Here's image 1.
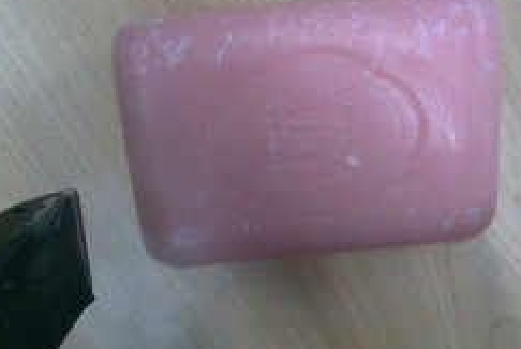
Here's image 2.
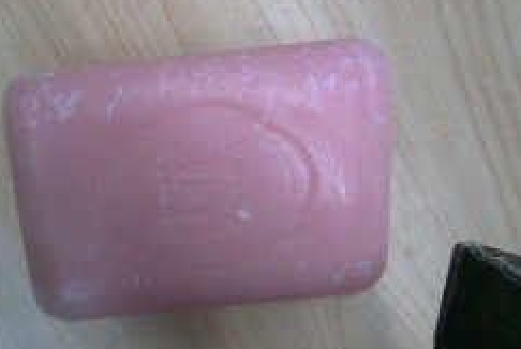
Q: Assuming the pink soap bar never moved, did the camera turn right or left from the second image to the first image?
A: Left.
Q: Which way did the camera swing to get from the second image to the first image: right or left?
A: Left.
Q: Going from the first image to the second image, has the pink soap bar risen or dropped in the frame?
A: Dropped.
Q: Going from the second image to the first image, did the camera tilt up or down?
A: Down.
